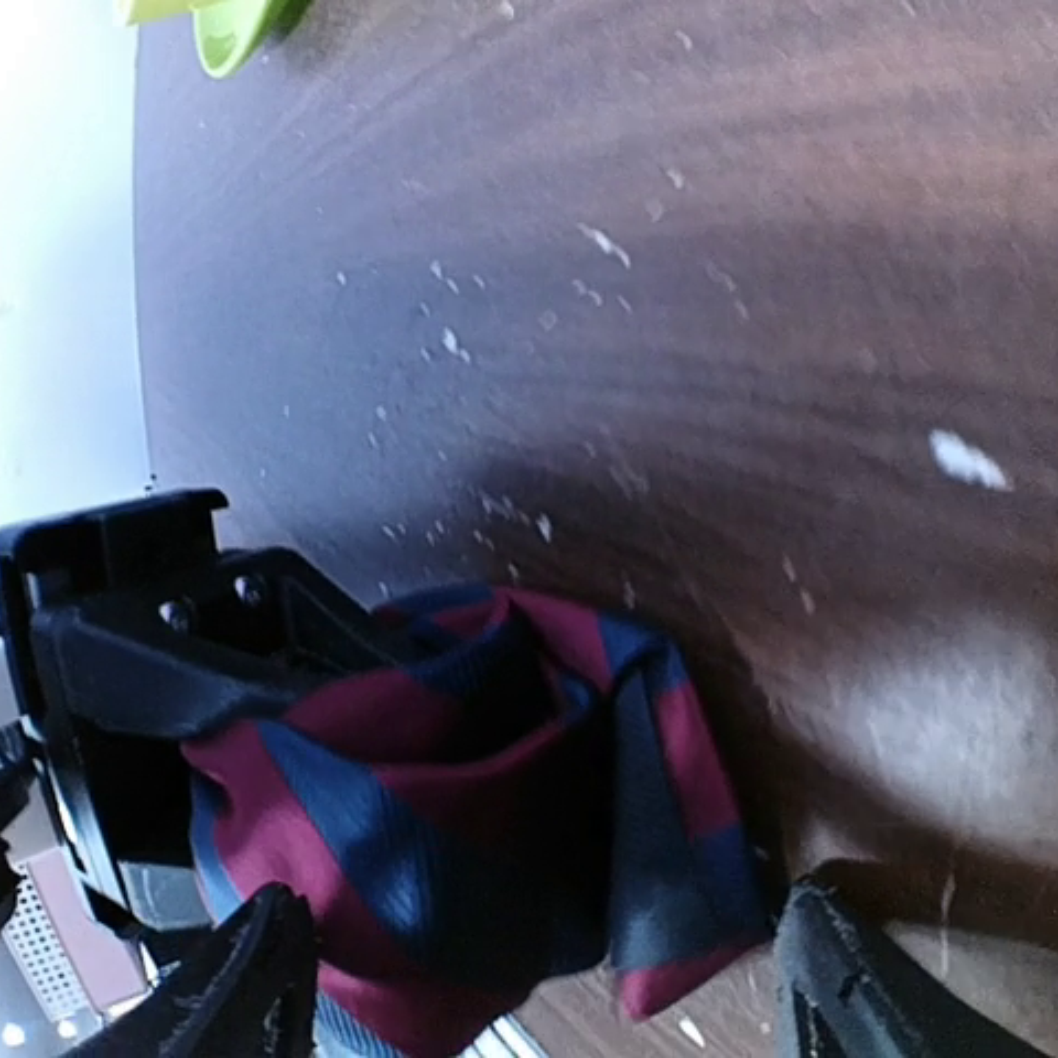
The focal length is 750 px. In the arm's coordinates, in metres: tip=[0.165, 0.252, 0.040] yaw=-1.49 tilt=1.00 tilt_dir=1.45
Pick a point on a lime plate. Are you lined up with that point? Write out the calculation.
Lime plate: pixel (236, 42)
Spot straight below the gripper: (541, 924)
Offset right in the image: about -0.171 m
Offset up in the image: about 0.178 m
Image right, in the arm's axes = (cos(yaw), sin(yaw)) = (cos(-1.49), sin(-1.49)) = (0.081, -0.997)
Image up, in the arm's axes = (-sin(yaw), cos(yaw)) = (0.997, 0.081)
Move = offset right * image right + offset up * image up = -0.171 * (0.081, -0.997) + 0.178 * (0.997, 0.081) = (0.164, 0.185) m
Goal = tip + move = (0.165, 0.252) + (0.164, 0.185) = (0.329, 0.437) m
Length of the move = sqrt(0.164^2 + 0.185^2) = 0.247 m
Lined up (within 0.02 m)? 0.247 >= 0.02, so no
